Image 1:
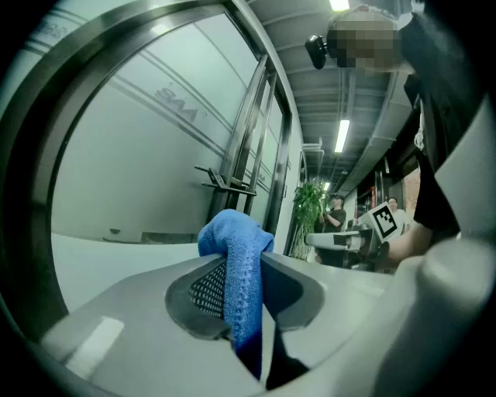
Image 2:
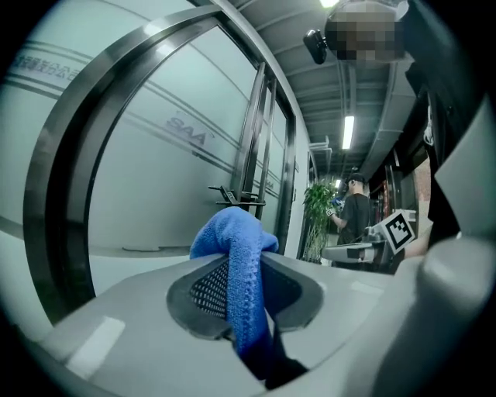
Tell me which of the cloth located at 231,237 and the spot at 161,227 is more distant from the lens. Of the cloth located at 231,237 and the spot at 161,227, the more distant from the viewpoint is the spot at 161,227.
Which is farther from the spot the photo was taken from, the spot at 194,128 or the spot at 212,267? From the camera's viewpoint, the farther of the spot at 194,128 and the spot at 212,267 is the spot at 194,128.
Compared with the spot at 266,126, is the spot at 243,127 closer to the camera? yes
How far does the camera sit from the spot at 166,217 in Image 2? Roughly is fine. The range from the camera to the spot at 166,217 in Image 2 is 39 centimetres.
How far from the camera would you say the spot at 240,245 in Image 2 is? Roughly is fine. From where the picture was taken, the spot at 240,245 in Image 2 is about 9 centimetres away.
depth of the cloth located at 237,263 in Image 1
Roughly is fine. The camera's distance to the cloth located at 237,263 in Image 1 comes out to 8 centimetres.
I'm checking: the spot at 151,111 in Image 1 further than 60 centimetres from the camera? no
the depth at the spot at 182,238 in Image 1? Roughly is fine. Seen from the camera, the spot at 182,238 in Image 1 lies at a depth of 44 centimetres.
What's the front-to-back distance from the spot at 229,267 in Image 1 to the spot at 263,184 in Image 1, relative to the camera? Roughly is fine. Depth-wise, the spot at 263,184 in Image 1 exceeds the spot at 229,267 in Image 1 by 93 centimetres.
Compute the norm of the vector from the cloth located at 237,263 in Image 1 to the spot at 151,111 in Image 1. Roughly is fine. As the crow flies, the cloth located at 237,263 in Image 1 to the spot at 151,111 in Image 1 is 49 centimetres.
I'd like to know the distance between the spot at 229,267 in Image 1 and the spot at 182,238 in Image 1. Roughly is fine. The distance from the spot at 229,267 in Image 1 to the spot at 182,238 in Image 1 is 46 centimetres.
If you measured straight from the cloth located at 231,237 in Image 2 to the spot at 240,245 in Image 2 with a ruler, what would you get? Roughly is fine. The 3D distance between the cloth located at 231,237 in Image 2 and the spot at 240,245 in Image 2 comes to 1 centimetre.
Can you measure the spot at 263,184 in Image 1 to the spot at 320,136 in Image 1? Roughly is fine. The segment joining the spot at 263,184 in Image 1 and the spot at 320,136 in Image 1 has a length of 257 centimetres.
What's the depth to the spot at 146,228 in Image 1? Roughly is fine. The camera's distance to the spot at 146,228 in Image 1 comes out to 31 centimetres.
